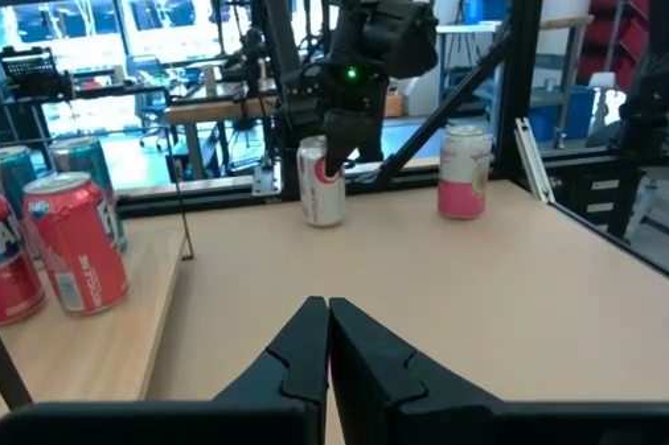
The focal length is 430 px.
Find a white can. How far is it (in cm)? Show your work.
Location: (321, 186)
Edges: (317, 136), (325, 227)
Apparent size = √((325 - 317)² + (227 - 136)²) = 91 px
Actual size ≈ 13.0 cm
Depth = focal length · actual size / apparent size = 430 · 13.0 / 91 = 61.4 cm
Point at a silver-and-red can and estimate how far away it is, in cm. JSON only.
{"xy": [65, 204], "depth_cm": 34.6}
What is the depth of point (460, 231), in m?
0.592
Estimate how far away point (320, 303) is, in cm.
10.4
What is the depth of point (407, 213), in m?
0.665
